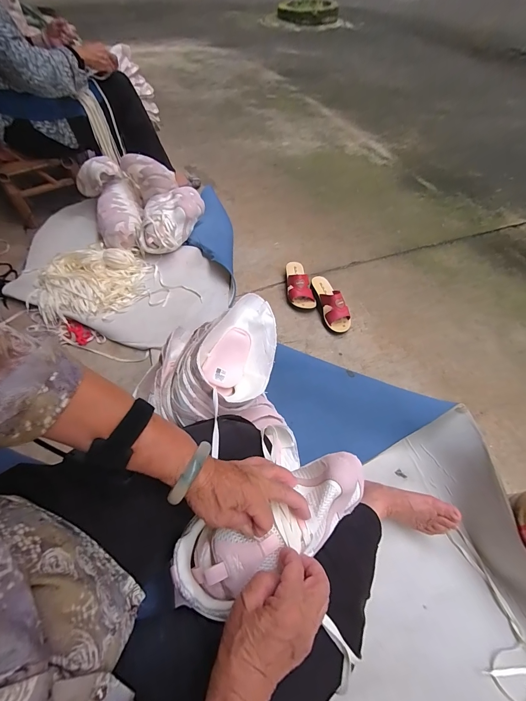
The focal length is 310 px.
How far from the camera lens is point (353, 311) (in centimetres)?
103.9

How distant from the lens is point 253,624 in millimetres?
254

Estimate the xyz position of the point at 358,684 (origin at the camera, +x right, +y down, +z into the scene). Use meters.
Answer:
(0.173, 0.604, 0.557)

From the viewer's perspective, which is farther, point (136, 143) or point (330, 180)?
point (330, 180)

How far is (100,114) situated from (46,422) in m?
1.265

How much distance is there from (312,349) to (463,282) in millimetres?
677

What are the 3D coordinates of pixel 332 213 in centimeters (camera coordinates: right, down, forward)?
(31.2, -61.9, 139.0)

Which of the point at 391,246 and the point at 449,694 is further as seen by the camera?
the point at 391,246

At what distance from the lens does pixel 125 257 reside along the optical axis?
1.075 metres

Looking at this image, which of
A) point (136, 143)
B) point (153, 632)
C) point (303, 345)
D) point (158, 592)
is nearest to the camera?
point (153, 632)

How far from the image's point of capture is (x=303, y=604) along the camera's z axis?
0.892 ft

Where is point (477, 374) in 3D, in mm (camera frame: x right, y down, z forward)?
(636, 71, 915)

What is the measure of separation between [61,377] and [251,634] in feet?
0.863

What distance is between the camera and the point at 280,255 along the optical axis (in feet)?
3.964

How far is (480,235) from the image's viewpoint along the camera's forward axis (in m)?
1.317

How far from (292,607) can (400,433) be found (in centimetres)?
57.4

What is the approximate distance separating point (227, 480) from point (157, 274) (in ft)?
3.104

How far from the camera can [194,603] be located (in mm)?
326

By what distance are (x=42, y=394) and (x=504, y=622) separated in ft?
2.846

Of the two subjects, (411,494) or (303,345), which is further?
(303,345)

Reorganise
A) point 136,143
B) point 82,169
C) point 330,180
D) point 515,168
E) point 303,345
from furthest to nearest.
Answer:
point 515,168 → point 330,180 → point 136,143 → point 82,169 → point 303,345

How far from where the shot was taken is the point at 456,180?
1583mm

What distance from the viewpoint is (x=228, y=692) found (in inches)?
9.03
